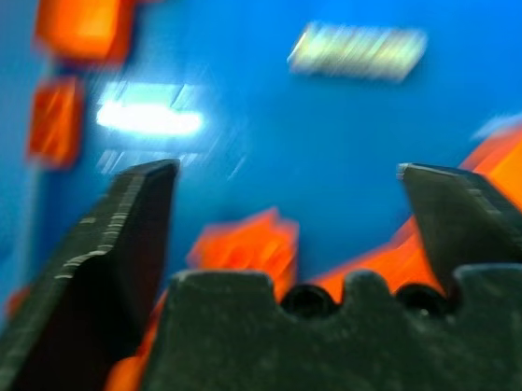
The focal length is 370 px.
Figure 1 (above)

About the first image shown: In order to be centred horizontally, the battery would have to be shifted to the left.
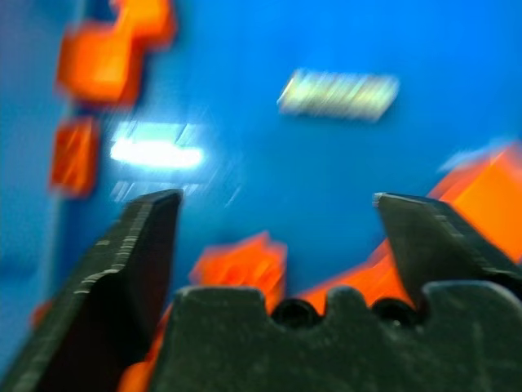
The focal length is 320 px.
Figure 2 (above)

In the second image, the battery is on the right.
